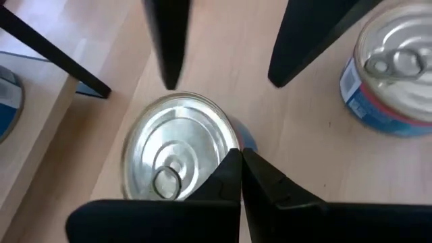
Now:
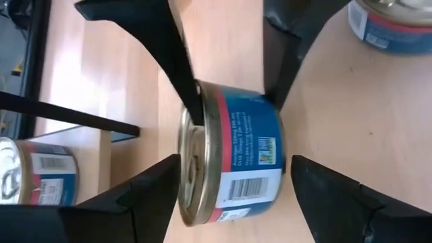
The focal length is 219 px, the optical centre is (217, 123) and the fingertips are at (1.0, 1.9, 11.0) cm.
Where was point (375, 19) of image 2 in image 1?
[364, 90]
